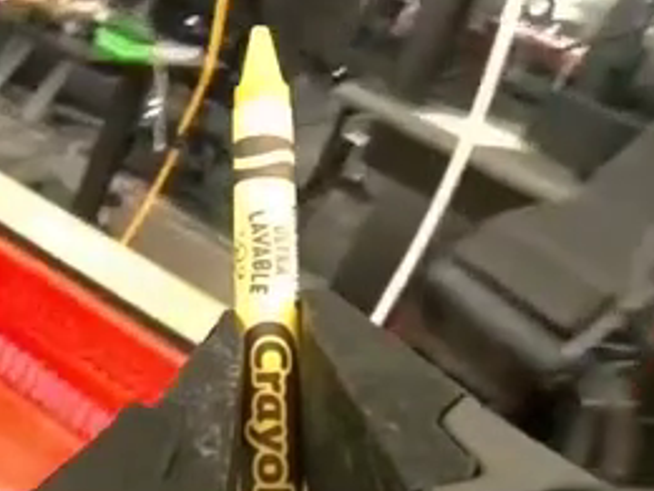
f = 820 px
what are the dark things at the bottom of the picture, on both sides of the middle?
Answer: gripper fingers
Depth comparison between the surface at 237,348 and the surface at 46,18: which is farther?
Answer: the surface at 46,18
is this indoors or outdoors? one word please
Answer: indoors
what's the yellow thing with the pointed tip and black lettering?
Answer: a crayon
